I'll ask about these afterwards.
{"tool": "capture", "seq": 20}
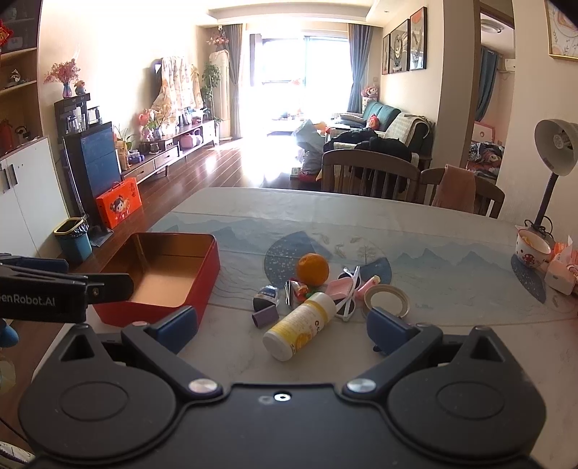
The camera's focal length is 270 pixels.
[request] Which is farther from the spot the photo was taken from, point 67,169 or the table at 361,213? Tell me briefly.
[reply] It's point 67,169.
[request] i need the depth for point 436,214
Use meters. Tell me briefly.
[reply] Close to 0.68 m.
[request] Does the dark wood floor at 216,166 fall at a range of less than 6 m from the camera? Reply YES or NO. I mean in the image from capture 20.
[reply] YES
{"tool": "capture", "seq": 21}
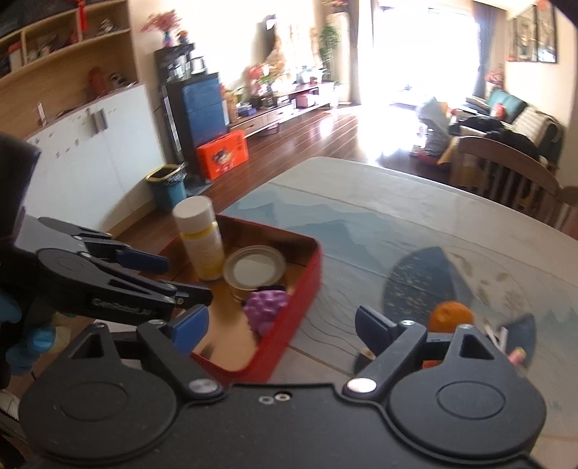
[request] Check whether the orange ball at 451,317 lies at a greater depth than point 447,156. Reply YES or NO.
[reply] NO
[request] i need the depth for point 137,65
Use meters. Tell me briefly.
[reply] Depth: 1.40 m.
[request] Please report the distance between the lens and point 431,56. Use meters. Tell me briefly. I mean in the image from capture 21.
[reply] Looks like 3.06 m.
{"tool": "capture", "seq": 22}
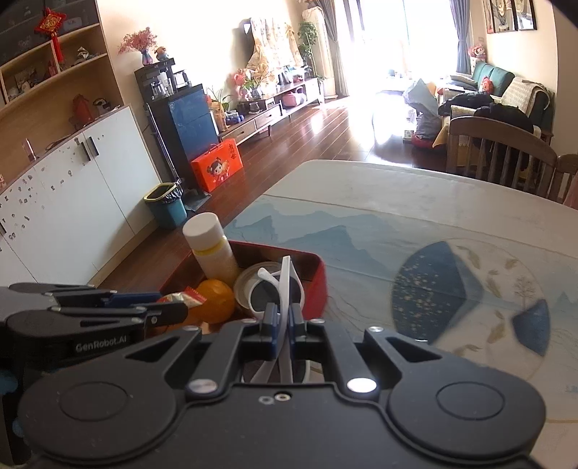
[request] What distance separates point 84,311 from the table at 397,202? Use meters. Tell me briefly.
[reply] About 0.47 m apart.
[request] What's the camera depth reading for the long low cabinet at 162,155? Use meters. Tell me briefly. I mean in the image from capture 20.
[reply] 2.87 m.
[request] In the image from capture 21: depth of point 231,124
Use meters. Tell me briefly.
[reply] That's 2.39 m.
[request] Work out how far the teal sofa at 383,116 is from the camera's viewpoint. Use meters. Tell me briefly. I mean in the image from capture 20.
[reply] I'd say 2.83 m.
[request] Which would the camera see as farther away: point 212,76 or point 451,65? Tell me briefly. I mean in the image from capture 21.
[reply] Point 451,65 lies farther out.
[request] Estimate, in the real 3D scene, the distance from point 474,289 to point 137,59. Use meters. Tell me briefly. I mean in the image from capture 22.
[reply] That's roughly 2.59 m.
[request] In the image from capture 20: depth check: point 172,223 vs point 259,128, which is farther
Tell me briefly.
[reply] I'd go with point 259,128.
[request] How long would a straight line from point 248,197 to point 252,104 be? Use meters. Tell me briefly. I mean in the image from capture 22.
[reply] ~1.41 m
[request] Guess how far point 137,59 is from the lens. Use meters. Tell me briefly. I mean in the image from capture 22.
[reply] Depth: 1.62 m.
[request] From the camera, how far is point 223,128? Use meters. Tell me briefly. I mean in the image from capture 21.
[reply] The depth is 2.24 m.
